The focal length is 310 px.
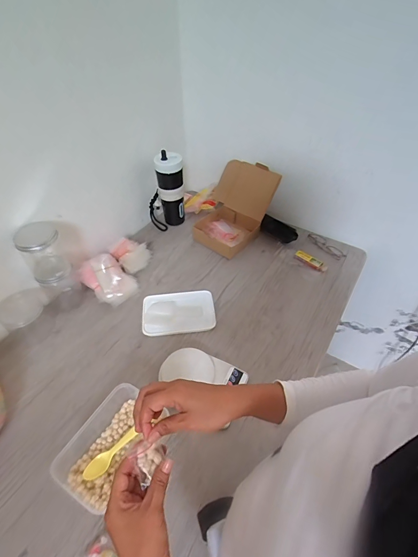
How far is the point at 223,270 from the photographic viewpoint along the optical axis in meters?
0.924

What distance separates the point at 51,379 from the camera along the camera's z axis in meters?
0.689

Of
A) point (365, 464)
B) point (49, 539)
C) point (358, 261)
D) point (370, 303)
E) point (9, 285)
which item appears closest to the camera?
point (365, 464)

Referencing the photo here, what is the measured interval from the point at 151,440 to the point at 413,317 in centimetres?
105.8

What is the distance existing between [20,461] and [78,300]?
391 millimetres

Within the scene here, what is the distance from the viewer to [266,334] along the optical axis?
0.787 metres

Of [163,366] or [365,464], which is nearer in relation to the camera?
[365,464]

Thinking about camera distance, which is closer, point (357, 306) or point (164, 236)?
point (164, 236)

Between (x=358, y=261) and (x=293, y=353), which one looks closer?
(x=293, y=353)

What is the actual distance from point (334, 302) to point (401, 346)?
0.520m

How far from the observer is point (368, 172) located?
0.818 meters

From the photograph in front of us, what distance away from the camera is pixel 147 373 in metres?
0.709

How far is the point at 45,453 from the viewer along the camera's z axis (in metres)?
0.601

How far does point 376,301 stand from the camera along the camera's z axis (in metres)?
1.128

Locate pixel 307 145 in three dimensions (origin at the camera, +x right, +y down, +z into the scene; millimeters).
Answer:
(271, -369, 868)

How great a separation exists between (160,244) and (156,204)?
0.425 feet

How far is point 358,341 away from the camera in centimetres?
128.6

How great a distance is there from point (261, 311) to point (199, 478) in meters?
0.412

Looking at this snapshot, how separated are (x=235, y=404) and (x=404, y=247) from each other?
0.867 metres

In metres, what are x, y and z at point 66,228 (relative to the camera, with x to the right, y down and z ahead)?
(-0.365, -0.128, 0.803)

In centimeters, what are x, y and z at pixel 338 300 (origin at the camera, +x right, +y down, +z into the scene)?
(37.1, 6.4, 89.8)

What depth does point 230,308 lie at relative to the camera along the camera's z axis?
2.734 ft

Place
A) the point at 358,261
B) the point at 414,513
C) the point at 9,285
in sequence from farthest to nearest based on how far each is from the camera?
the point at 358,261 → the point at 9,285 → the point at 414,513
